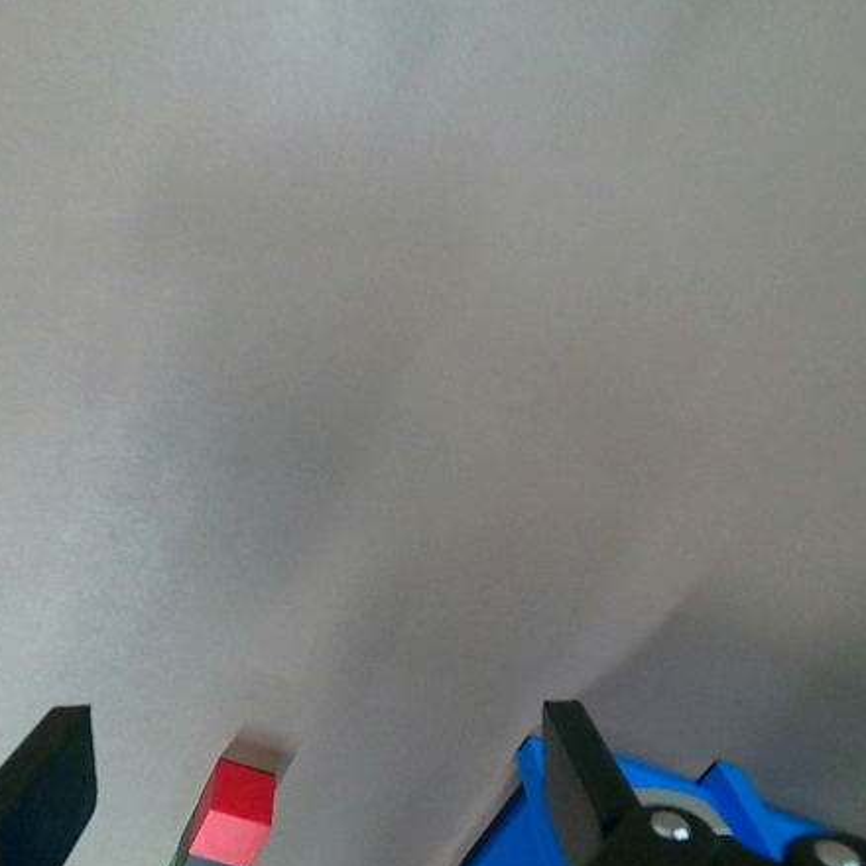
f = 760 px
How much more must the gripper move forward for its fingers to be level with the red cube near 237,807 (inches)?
8.8 in forward.

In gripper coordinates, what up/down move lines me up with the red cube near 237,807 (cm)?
For the arm to point straight at the red cube near 237,807, its up/down shift in the gripper's frame is 16.5 cm down.

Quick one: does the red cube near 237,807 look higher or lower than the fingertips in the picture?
The red cube near 237,807 is lower in the picture.

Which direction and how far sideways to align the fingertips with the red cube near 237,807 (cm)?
For the red cube near 237,807: 5.7 cm to the left.

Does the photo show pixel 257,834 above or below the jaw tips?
In the photo, pixel 257,834 is below the jaw tips.

